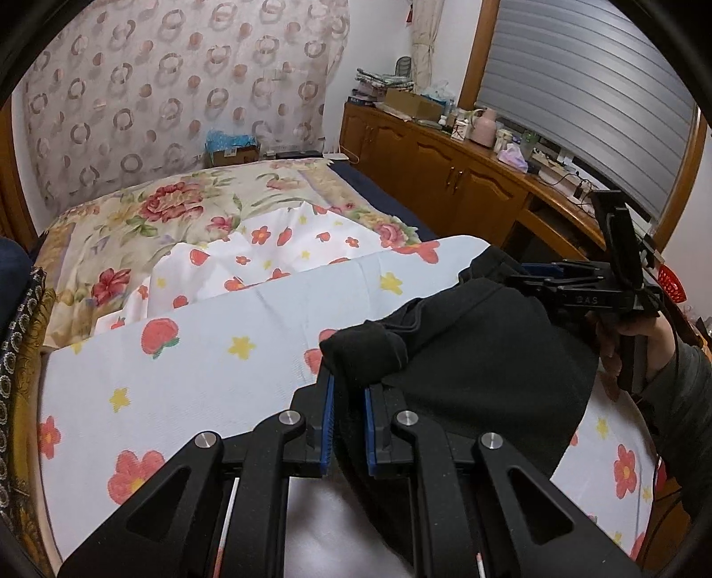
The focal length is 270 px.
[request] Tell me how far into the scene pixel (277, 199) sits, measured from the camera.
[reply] 0.837 meters
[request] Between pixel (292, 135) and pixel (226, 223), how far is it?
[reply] 1.207 meters
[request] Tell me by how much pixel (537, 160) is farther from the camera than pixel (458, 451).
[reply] 0.958 meters
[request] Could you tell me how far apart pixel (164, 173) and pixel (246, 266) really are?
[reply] 1.344 meters
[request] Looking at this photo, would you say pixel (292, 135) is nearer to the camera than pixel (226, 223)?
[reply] Nope
